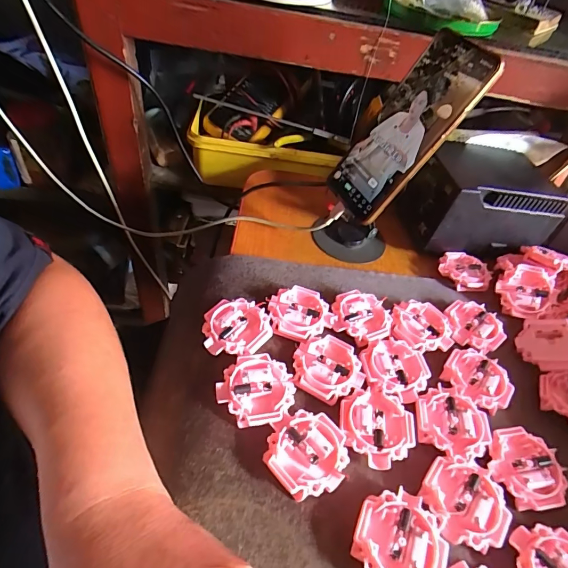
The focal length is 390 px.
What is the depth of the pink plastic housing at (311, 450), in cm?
25.8
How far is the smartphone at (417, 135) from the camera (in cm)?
35.2
